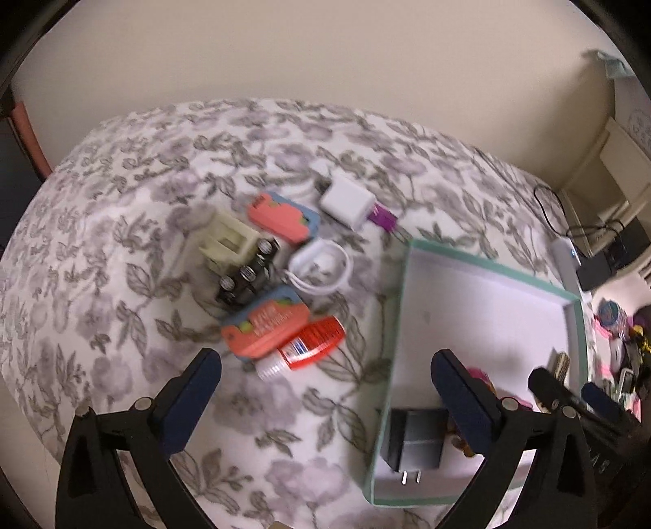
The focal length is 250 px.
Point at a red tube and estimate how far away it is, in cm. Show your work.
Pixel: (313, 342)
Edges: (260, 378), (340, 324)
Size in pixels = sqrt((340 - 260)^2 + (378 - 324)^2) = 97 px
True size ≈ 7.5 cm
Distance from the camera = focal length * true size / size in pixels = 250 * 7.5 / 97 = 19.3 cm
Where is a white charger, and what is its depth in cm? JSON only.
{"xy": [346, 200], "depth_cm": 24.0}
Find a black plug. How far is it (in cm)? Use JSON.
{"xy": [414, 441], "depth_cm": 14.4}
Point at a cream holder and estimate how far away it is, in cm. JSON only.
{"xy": [228, 240], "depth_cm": 21.5}
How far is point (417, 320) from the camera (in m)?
0.216
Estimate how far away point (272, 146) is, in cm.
31.7
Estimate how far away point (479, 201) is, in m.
0.298
